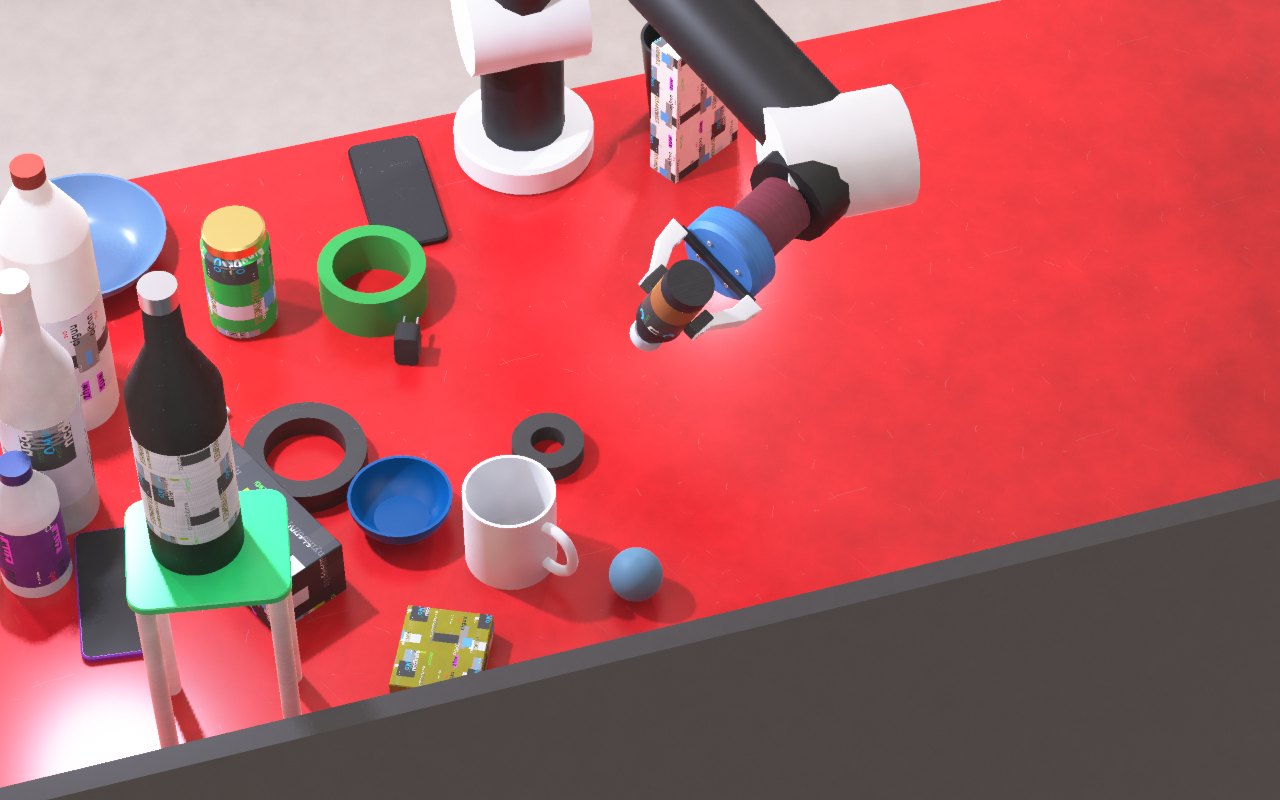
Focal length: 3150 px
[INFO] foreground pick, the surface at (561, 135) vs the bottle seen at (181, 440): the bottle seen at (181, 440)
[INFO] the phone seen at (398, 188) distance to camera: 3.15 m
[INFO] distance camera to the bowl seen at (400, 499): 2.90 m
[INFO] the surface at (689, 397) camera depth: 2.99 m
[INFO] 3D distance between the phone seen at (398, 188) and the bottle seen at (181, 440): 0.80 m
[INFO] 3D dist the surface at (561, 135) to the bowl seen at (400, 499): 0.47 m
